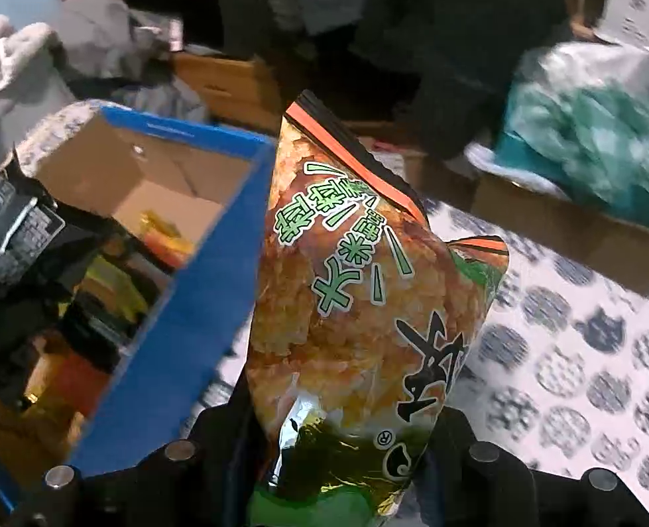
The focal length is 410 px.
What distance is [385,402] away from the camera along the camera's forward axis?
83mm

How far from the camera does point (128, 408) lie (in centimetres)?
21.7

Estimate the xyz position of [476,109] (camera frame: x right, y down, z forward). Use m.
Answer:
(0.160, -0.164, 0.391)

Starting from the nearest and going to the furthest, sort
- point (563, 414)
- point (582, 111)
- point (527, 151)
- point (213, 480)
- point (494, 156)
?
point (213, 480) < point (563, 414) < point (582, 111) < point (527, 151) < point (494, 156)

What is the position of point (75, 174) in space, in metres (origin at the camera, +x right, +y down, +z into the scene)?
(-0.253, -0.092, 0.355)

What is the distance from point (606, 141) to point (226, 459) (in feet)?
1.319

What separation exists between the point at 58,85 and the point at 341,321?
2.269 feet

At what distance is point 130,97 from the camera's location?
80.6 centimetres

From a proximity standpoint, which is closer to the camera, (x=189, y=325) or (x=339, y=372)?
(x=339, y=372)

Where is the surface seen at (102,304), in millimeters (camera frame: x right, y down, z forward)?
(-134, 24, 220)

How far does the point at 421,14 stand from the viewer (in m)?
0.472

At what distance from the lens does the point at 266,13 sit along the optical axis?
1.767 ft

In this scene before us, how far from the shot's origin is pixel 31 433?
28.3cm

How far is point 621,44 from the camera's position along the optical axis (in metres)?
0.440

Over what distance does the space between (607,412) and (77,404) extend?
0.396 meters

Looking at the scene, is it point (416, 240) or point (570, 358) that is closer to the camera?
point (416, 240)

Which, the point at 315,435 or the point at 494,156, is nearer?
the point at 315,435

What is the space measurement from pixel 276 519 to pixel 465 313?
64mm

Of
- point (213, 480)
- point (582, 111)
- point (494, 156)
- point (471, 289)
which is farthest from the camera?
point (494, 156)

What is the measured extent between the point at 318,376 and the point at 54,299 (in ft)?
0.501

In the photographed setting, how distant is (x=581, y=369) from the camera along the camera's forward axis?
0.264 m

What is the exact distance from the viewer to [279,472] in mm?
79

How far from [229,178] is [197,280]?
125mm
